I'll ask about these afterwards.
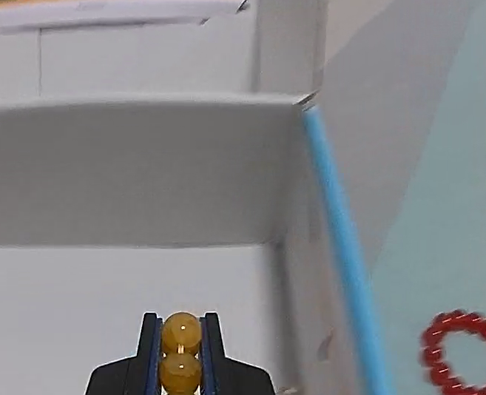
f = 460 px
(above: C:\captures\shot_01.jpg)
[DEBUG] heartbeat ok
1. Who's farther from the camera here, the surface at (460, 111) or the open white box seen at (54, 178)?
The surface at (460, 111).
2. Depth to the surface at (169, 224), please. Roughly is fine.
Roughly 0.29 m.
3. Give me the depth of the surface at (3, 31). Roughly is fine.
Roughly 0.41 m.
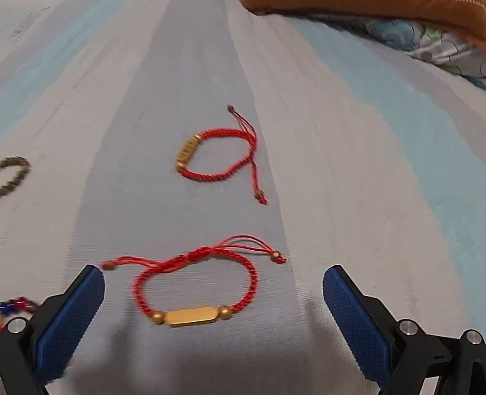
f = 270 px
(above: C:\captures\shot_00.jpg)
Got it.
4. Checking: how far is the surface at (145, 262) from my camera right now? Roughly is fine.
Roughly 0.16 m.
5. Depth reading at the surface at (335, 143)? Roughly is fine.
Roughly 0.24 m.
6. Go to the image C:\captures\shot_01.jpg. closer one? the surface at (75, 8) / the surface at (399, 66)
The surface at (75, 8).
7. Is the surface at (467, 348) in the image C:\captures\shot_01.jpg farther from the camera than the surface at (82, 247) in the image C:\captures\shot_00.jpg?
Yes.
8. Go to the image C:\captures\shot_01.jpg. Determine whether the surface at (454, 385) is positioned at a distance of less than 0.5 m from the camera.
Yes.
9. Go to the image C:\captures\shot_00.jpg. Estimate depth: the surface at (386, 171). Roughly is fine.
Roughly 0.22 m.
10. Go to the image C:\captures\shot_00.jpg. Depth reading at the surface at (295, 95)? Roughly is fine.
Roughly 0.29 m.
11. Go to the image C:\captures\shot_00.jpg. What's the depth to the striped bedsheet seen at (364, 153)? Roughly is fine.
Roughly 0.24 m.
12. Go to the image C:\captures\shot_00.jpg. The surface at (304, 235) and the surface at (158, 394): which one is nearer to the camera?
The surface at (158, 394).
